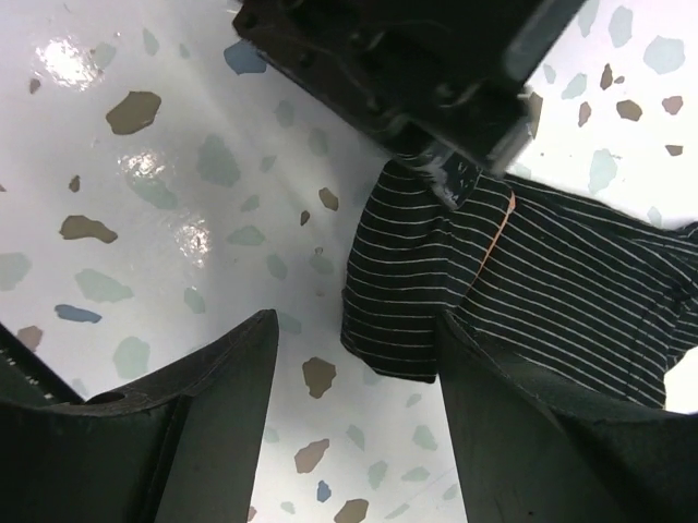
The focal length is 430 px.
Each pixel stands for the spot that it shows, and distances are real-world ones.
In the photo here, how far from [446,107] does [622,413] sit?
53 mm

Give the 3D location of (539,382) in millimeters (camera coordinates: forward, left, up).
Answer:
(84, -36, -23)

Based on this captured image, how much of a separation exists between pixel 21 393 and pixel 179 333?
64 millimetres

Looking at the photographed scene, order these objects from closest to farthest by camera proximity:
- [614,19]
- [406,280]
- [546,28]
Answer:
[546,28] < [406,280] < [614,19]

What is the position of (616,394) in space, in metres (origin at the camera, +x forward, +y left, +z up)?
(0.189, -0.115, -0.057)

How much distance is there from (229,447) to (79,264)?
0.110 meters

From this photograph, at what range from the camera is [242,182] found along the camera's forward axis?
166 mm

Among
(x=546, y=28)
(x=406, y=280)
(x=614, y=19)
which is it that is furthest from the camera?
(x=614, y=19)

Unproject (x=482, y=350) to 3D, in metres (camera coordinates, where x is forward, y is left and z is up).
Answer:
(0.104, -0.030, -0.020)

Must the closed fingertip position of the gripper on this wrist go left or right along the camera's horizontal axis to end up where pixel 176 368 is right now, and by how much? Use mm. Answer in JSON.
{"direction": "left", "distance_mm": 38}

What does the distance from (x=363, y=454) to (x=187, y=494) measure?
145 millimetres

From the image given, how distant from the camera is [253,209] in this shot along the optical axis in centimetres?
16.9

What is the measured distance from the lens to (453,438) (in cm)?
12.0

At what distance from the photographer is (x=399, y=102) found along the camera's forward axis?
0.236 feet

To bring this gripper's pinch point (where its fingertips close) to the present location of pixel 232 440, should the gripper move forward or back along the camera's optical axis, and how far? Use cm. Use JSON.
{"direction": "back", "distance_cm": 5.2}

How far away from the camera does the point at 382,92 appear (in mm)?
74

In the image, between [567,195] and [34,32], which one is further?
[567,195]

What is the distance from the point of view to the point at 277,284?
0.178 metres

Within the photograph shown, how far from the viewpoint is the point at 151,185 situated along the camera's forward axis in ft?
0.526

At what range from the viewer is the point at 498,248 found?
17.4cm

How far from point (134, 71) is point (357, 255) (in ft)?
0.337

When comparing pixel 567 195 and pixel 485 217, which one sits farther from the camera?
pixel 567 195

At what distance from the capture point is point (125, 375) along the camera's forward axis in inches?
6.88

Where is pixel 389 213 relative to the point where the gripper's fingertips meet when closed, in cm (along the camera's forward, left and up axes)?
(-0.1, -1.2, 3.7)

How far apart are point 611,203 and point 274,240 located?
15.6cm

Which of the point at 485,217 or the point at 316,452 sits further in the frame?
the point at 316,452

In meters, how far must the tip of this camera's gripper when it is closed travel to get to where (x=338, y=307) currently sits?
0.037
